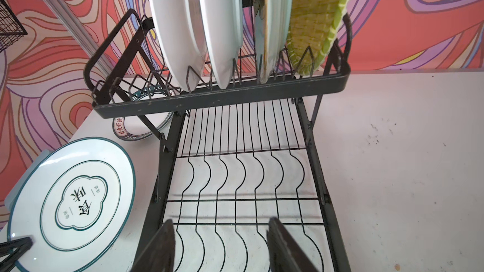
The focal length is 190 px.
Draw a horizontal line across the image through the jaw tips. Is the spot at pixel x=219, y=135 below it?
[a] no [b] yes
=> [a]
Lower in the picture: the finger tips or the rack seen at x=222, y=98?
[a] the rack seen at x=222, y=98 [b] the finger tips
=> [b]
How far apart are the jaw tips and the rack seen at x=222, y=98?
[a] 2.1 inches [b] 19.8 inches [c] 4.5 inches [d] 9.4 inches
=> [c]
